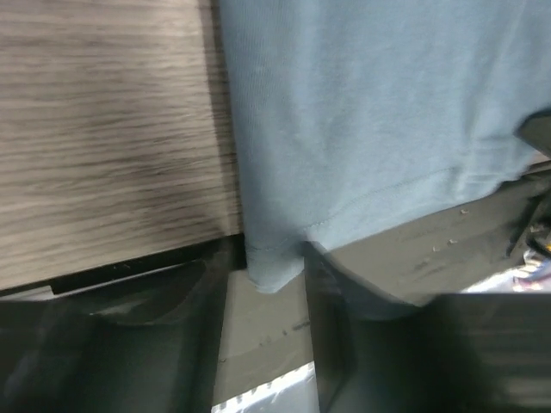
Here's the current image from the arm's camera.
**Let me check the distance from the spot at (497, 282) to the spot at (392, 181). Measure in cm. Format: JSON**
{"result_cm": 25.2}

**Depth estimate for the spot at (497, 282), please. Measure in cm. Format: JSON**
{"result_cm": 33.5}

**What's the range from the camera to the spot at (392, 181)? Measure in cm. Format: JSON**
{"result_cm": 16.5}

